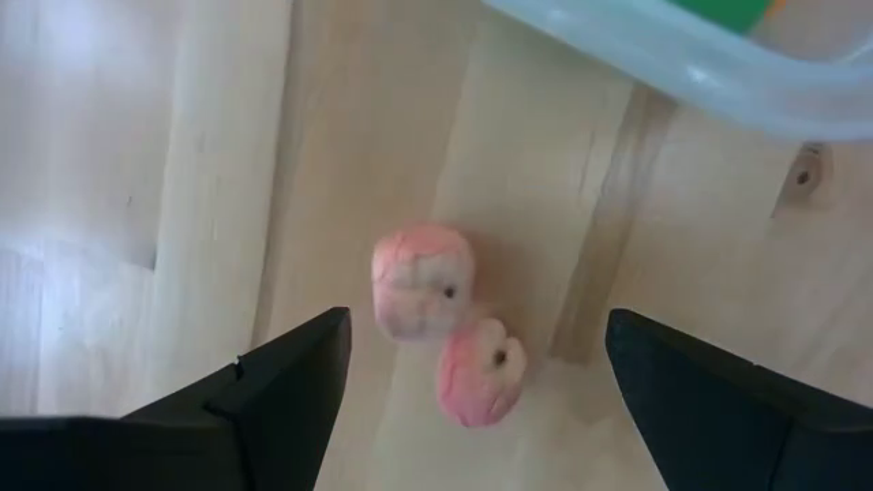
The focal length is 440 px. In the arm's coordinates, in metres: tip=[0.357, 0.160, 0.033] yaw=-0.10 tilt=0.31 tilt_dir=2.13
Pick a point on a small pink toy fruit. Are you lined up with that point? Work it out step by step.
Small pink toy fruit: pixel (483, 360)
Going straight down, the gripper lands at: (493, 299)
Offset right in the image: about -0.001 m
Offset up in the image: about -0.014 m
Image right, in the arm's axes = (cos(yaw), sin(yaw)) = (cos(-0.10), sin(-0.10)) = (0.995, -0.100)
Image up, in the arm's axes = (-sin(yaw), cos(yaw)) = (0.100, 0.995)
Move = offset right * image right + offset up * image up = -0.001 * (0.995, -0.100) + (-0.014) * (0.100, 0.995) = (-0.002, -0.014) m
New position = tip + move = (0.357, 0.160) + (-0.002, -0.014) = (0.355, 0.146) m
Distance to move = sqrt((-0.002)^2 + (-0.014)^2) = 0.014 m
Lined up (within 0.02 m)? 0.014 < 0.02, so yes
